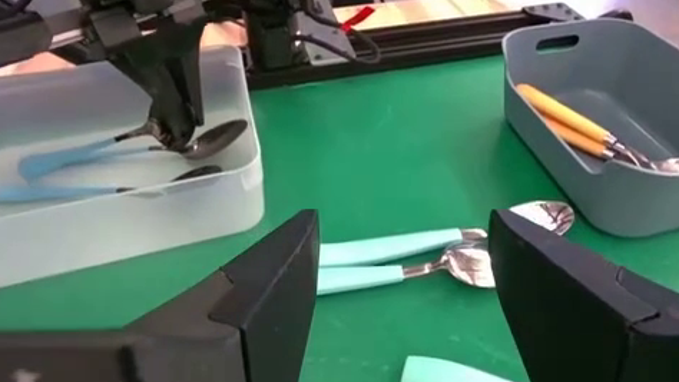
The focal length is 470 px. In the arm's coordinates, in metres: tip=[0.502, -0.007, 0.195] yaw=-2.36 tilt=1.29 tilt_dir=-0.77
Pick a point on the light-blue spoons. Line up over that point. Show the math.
Light-blue spoons: at (93, 153)
Going straight down, the gripper lands: below the image
Gap right in the image: about -0.262 m
Gap up in the image: about 0.247 m
Image right, in the arm's axes = (cos(yaw), sin(yaw)) = (cos(-2.36), sin(-2.36)) = (-0.710, -0.704)
Image up, in the arm's axes = (-sin(yaw), cos(yaw)) = (0.704, -0.710)
Move = gap right * image right + gap up * image up = -0.262 * (-0.710, -0.704) + 0.247 * (0.704, -0.710) = (0.360, 0.009) m
New position = tip + move = (0.502, -0.007) + (0.360, 0.009) = (0.862, 0.002) m
Length of the move = sqrt(0.360^2 + 0.009^2) = 0.360 m
Lined up to begin with (within 0.02 m)? 0.360 >= 0.02, so no
